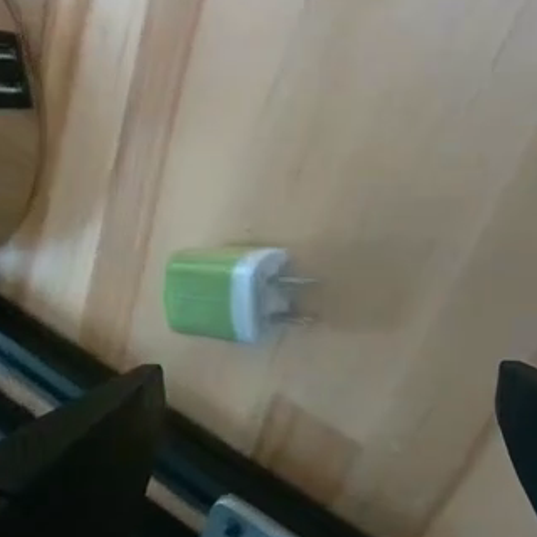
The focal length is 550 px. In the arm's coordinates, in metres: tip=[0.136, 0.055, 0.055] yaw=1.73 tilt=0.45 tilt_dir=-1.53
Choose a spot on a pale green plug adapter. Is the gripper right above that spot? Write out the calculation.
Pale green plug adapter: at (230, 284)
Where the gripper would land: (413, 290)
Error right in the image ≈ -0.049 m
Error up in the image ≈ 0.004 m
Image right, in the arm's axes = (cos(yaw), sin(yaw)) = (cos(1.73), sin(1.73)) = (-0.159, 0.987)
Image up, in the arm's axes = (-sin(yaw), cos(yaw)) = (-0.987, -0.159)
Move = error right × image right + error up × image up = -0.049 × (-0.159, 0.987) + 0.004 × (-0.987, -0.159) = (0.004, -0.049) m
Target = tip + move = (0.136, 0.055) + (0.004, -0.049) = (0.140, 0.006) m
Distance to move = √(0.004² + (-0.049)²) = 0.049 m
Lined up (within 0.02 m)? 0.049 ≥ 0.02, so no
